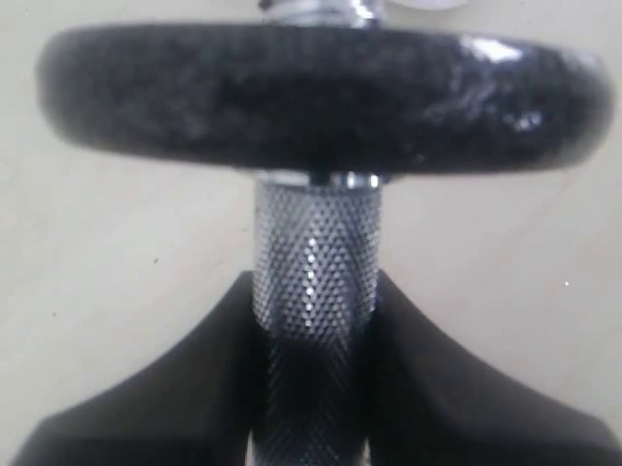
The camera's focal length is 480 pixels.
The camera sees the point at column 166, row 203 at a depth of 22.6 centimetres.
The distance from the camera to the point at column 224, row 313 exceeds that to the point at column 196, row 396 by 3.3 centimetres.
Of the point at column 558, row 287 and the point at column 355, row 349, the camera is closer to the point at column 355, row 349.
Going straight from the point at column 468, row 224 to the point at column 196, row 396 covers 17.3 centimetres.
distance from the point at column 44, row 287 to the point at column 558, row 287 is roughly 22.5 centimetres
